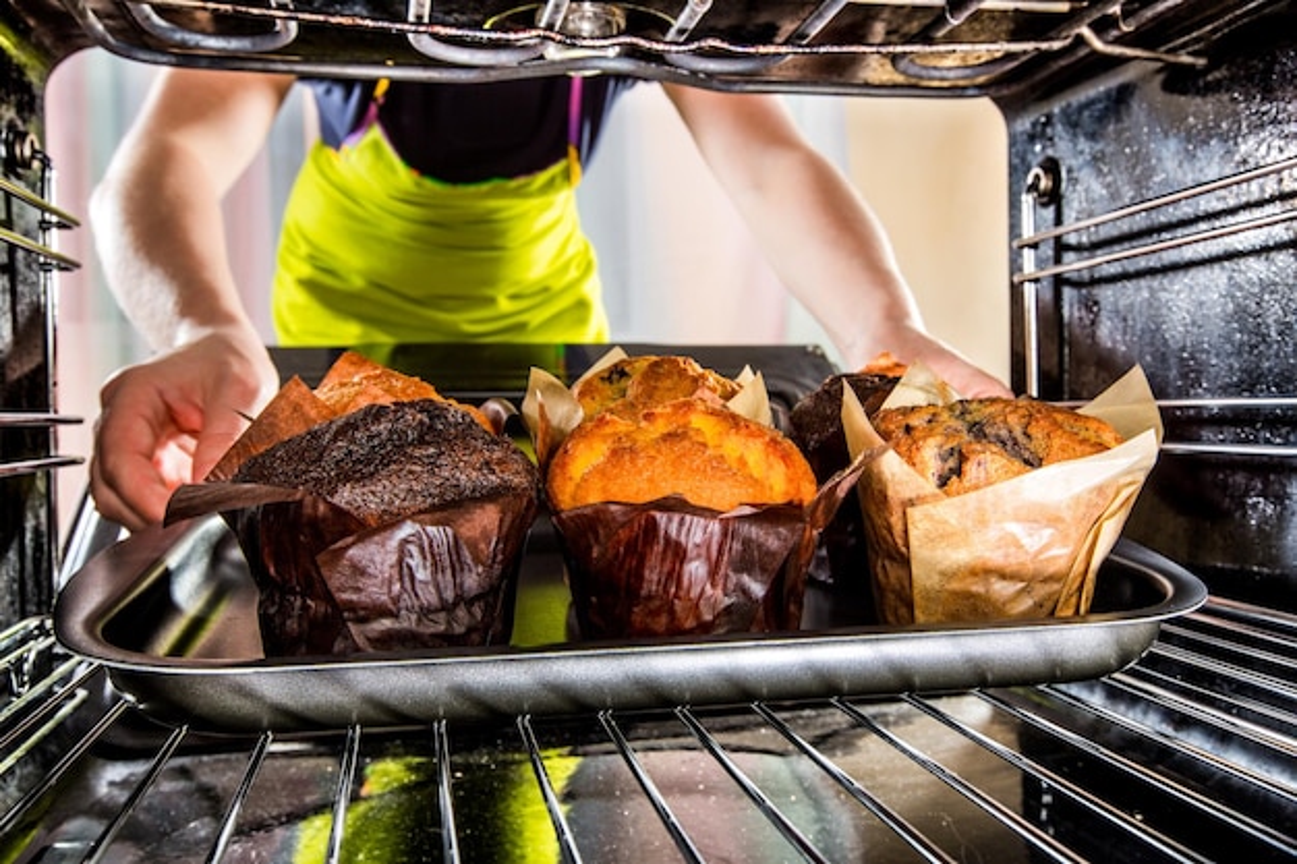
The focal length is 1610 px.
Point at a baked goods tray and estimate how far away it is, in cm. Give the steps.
Position in the image: (228, 684)
Endpoints: (63, 643), (1190, 610)
Size in pixels = √((1190 - 63)² + (643 - 610)²) = 1127 px
Actual size ≈ 30.0 cm
Depth = focal length × actual size / size in pixels = 1610 × 30.0 / 1127 = 42.9 cm
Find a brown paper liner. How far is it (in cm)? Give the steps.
Position in the image: (371, 570)
Endpoints: (168, 516), (512, 587)
Size in pixels = √((512 - 168)² + (587 - 516)²) = 351 px
Actual size ≈ 10.6 cm
Depth = focal length × actual size / size in pixels = 1610 × 10.6 / 351 = 48.6 cm
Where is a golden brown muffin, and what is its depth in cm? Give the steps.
Position in the image: (678, 461)
Endpoints: (554, 458), (809, 465)
Size in pixels = √((809 - 554)² + (465 - 458)²) = 255 px
Actual size ≈ 8.2 cm
Depth = focal length × actual size / size in pixels = 1610 × 8.2 / 255 = 51.8 cm
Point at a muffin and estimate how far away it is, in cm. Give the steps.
Position in the image: (376, 519)
Endpoints: (181, 490), (521, 548)
Size in pixels = √((521 - 181)² + (548 - 490)²) = 345 px
Actual size ≈ 10.5 cm
Depth = focal length × actual size / size in pixels = 1610 × 10.5 / 345 = 49.0 cm
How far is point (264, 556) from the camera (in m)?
0.500
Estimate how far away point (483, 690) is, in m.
0.413
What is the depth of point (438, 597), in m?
0.481
